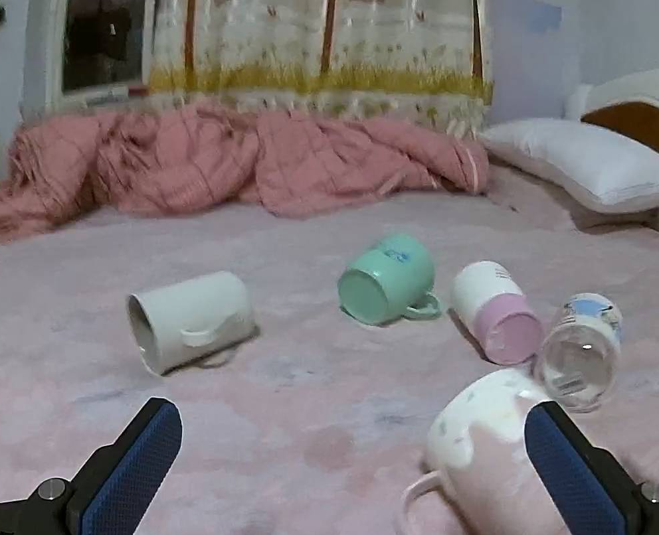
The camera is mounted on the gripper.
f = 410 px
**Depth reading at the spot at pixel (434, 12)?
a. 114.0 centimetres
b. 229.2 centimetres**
a.

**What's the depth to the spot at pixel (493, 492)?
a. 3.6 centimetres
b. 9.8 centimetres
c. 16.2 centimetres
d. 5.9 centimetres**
c.

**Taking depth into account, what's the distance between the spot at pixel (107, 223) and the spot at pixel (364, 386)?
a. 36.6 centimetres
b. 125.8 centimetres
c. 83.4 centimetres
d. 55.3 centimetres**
c.

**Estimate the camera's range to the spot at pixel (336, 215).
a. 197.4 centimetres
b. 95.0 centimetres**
b.

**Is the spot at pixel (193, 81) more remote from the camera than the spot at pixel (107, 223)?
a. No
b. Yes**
b.

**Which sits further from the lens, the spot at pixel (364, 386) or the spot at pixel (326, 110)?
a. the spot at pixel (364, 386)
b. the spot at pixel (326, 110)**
b.

